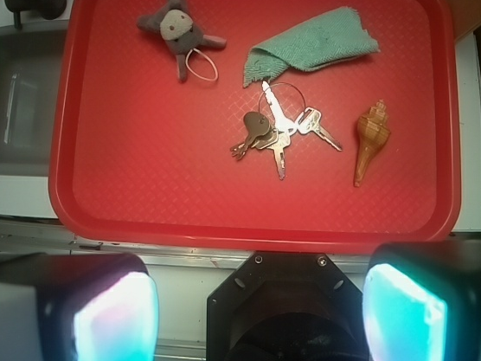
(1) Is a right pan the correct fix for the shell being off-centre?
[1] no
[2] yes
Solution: 2
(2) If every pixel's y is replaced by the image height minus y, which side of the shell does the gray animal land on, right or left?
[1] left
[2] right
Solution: 1
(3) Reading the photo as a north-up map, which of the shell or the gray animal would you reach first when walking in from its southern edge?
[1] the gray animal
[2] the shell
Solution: 2
